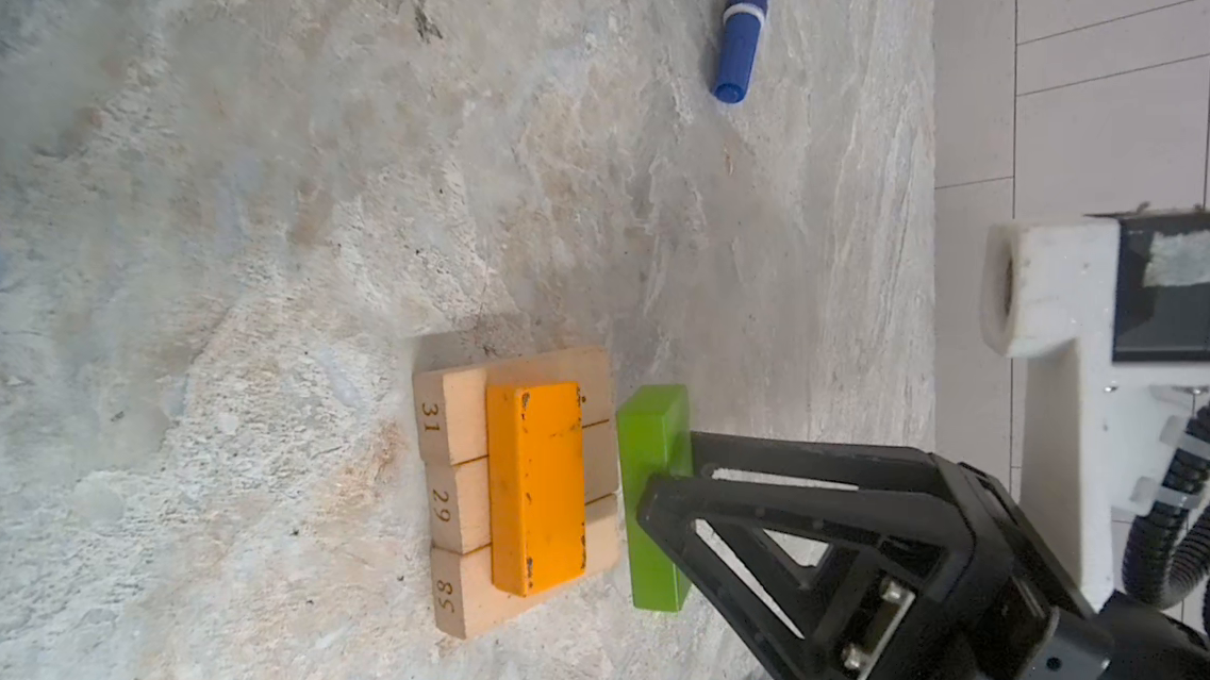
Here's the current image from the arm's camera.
[INFO] the orange block at (x=533, y=414) width (real): 3.0 cm
[INFO] the orange block at (x=533, y=414) distance from viewpoint: 20.7 cm
[INFO] camera depth of the green bar: 21.0 cm
